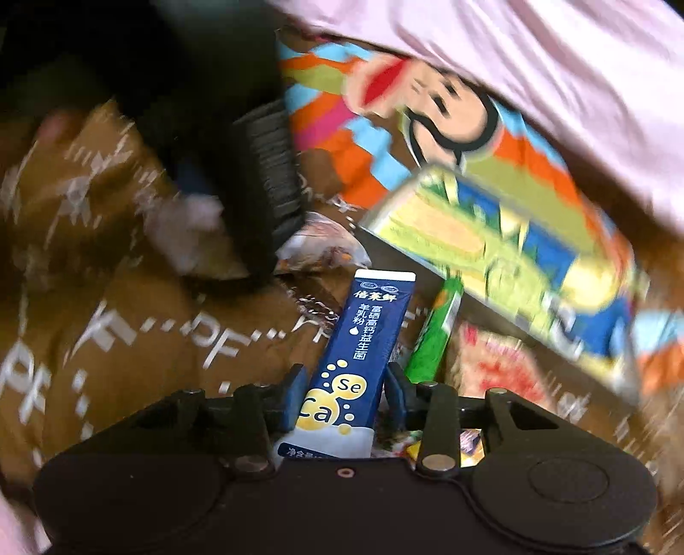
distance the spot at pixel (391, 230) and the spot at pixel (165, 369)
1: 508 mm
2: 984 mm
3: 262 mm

3

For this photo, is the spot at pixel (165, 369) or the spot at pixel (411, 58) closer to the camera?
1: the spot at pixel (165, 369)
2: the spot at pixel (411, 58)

1

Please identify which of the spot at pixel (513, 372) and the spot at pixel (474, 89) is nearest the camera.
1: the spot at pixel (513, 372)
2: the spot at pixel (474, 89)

1

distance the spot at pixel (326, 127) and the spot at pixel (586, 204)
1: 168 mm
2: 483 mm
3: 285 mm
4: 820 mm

2

